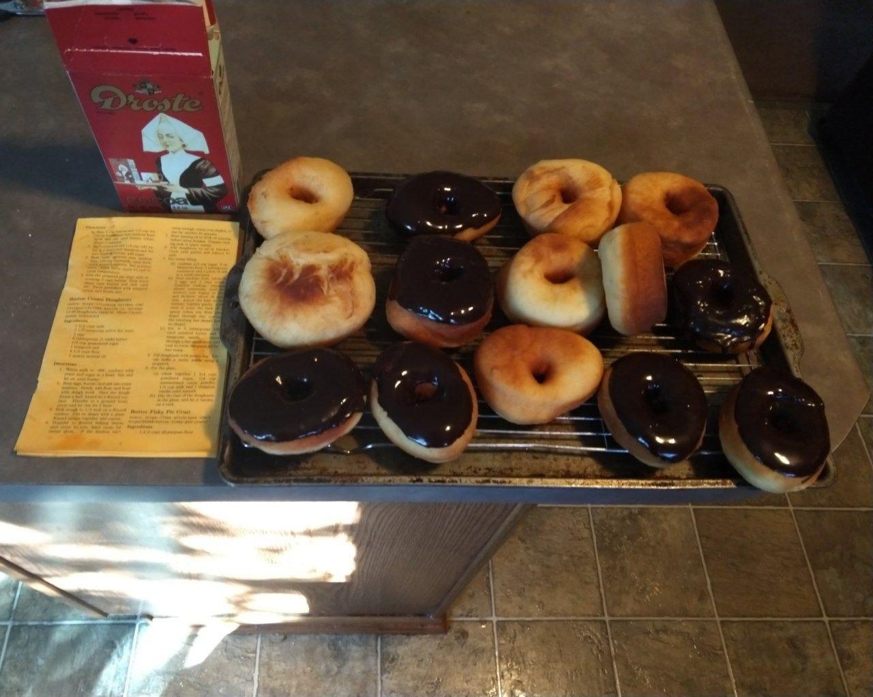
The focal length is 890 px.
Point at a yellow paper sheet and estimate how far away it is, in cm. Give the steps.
Pixel: (136, 342)
Edges: (96, 453), (178, 219)
Apparent size = sqrt((178 - 96)^2 + (453 - 219)^2) = 248 px
Actual size ≈ 18.7 cm
Depth = focal length * actual size / apparent size = 890 * 18.7 / 248 = 67.1 cm
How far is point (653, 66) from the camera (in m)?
0.89
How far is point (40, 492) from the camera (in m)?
0.61
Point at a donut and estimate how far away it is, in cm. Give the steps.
Pixel: (307, 288)
Edges: (239, 297), (374, 283)
Apparent size = sqrt((374 - 239)^2 + (297 - 283)^2) = 136 px
Actual size ≈ 9.9 cm
Depth = focal length * actual size / apparent size = 890 * 9.9 / 136 = 64.8 cm
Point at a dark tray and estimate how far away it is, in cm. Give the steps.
Pixel: (494, 436)
Edges: (228, 379), (795, 370)
Apparent size = sqrt((795 - 228)^2 + (379 - 370)^2) = 567 px
Actual size ≈ 41.0 cm
Depth = focal length * actual size / apparent size = 890 * 41.0 / 567 = 64.4 cm
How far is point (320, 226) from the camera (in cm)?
69.6
